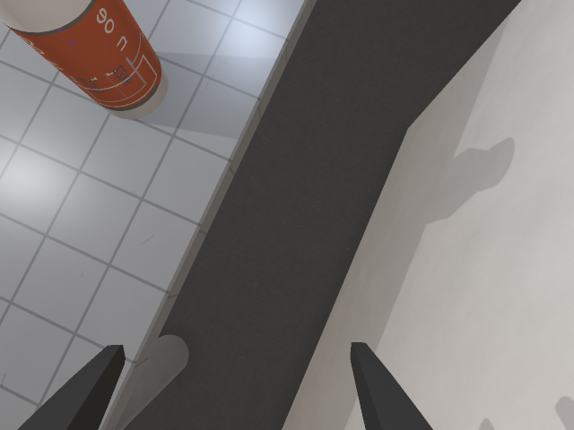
how far away is the bottle at (91, 49) from the camera in this shot
No need to be exact.
185 millimeters.
Which one is closer up, the point at (180, 108) or the point at (505, 341)?
The point at (505, 341).
i need the depth for the point at (52, 176)
No need to be exact.
259 millimeters.
Say the depth of the point at (354, 426). No need to be exact.
399 millimeters.
